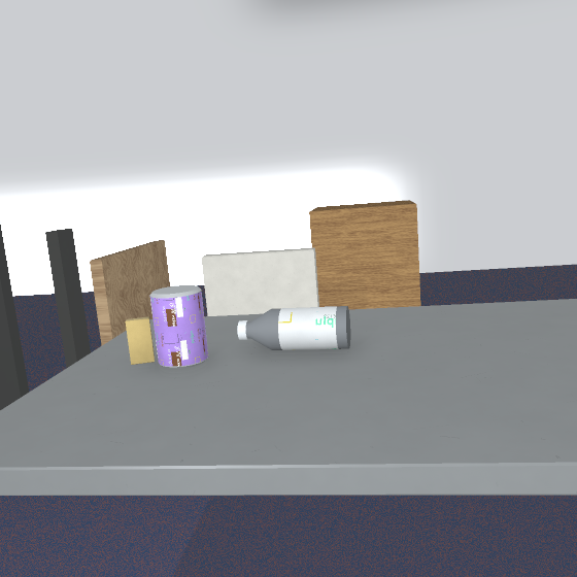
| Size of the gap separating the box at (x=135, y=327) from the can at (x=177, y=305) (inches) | 0.4 |
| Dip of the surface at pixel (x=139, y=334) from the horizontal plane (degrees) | 90 |
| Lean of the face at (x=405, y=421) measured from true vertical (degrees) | 90 |
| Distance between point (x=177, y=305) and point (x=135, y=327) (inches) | 3.7 |
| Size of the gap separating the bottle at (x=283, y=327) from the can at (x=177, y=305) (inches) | 1.9 |
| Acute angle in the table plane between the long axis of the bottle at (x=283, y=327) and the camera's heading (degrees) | 78 |
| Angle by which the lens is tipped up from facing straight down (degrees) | 80 |
